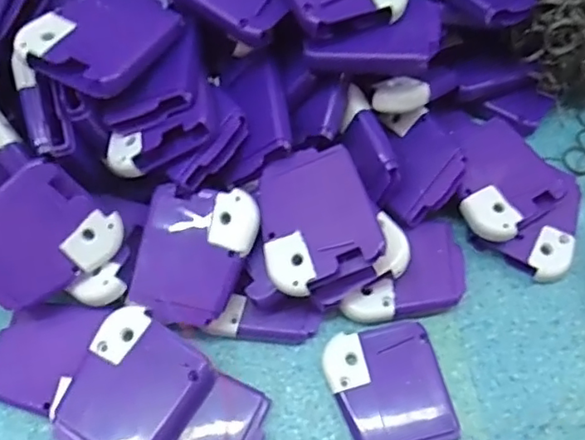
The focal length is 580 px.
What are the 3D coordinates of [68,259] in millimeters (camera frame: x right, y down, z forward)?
(-99, 18, 261)

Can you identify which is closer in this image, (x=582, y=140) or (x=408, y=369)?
(x=408, y=369)

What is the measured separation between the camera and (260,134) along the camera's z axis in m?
0.272

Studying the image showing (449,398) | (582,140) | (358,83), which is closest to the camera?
(449,398)

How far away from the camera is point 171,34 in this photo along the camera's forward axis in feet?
0.876

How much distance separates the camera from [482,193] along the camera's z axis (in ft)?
0.933

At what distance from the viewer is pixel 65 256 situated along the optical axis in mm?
260

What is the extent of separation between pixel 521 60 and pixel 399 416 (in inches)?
7.90

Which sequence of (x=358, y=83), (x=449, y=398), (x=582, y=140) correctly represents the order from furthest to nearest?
(x=582, y=140) → (x=358, y=83) → (x=449, y=398)

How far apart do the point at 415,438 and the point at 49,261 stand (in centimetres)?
18.0

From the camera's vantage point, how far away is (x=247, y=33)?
0.851 ft

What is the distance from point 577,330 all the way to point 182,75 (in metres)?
0.225

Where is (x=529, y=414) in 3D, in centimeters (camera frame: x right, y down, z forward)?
(10.9, 8.9, 26.0)

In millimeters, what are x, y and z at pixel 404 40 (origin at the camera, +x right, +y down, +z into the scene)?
(51, -82, 260)

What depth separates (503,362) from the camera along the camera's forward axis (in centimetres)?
27.2

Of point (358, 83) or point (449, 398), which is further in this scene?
point (358, 83)

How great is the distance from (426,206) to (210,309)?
0.115 m

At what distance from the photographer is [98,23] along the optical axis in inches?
10.31

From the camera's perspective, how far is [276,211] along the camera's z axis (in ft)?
0.859

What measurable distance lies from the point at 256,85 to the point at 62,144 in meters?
0.092

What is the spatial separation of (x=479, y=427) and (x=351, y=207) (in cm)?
11.6

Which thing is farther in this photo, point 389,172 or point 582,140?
point 582,140

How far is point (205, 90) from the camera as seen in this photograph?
10.74 inches
